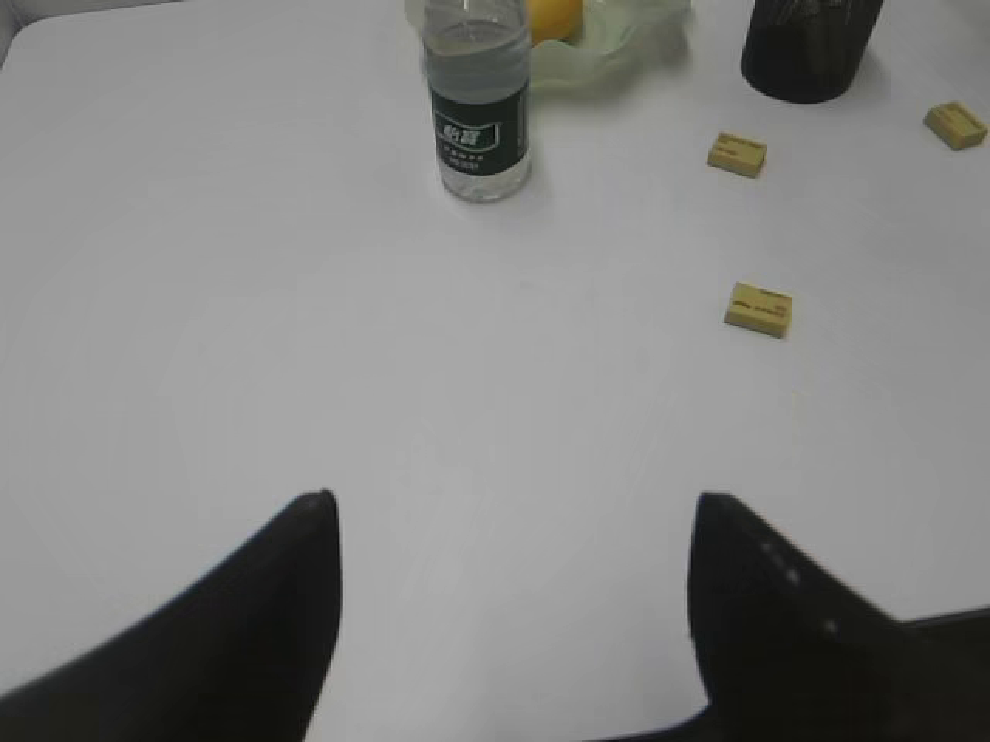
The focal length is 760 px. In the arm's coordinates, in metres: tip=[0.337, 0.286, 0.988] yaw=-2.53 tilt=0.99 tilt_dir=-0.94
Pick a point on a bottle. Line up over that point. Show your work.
Bottle: pixel (478, 116)
Where the gripper would land: below the image
Offset right in the image ≈ -0.020 m
Offset up in the image ≈ 0.313 m
Image right, in the arm's axes = (cos(yaw), sin(yaw)) = (cos(-2.53), sin(-2.53)) = (-0.819, -0.574)
Image up, in the arm's axes = (-sin(yaw), cos(yaw)) = (0.574, -0.819)
Move = offset right × image right + offset up × image up = -0.020 × (-0.819, -0.574) + 0.313 × (0.574, -0.819) = (0.196, -0.245) m
Goal = tip + move = (0.337, 0.286) + (0.196, -0.245) = (0.533, 0.041) m
Distance to move = √(0.196² + (-0.245)²) = 0.314 m
Lined up already (within 0.02 m)? 0.314 ≥ 0.02, so no
